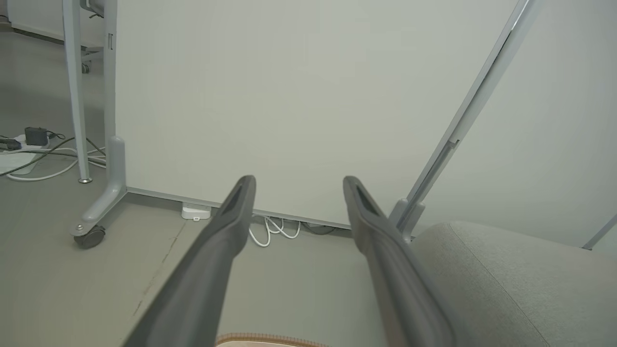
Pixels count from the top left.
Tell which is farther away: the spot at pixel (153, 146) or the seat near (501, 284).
spot at pixel (153, 146)
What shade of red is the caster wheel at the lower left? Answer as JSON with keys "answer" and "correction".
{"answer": null, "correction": "The caster wheel is not red; it is black or dark grey."}
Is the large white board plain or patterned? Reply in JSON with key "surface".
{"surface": "plain"}
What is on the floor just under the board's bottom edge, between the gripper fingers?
A looped white cable is on the floor there.
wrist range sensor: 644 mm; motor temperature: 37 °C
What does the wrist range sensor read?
The wrist range sensor reads 644 mm.
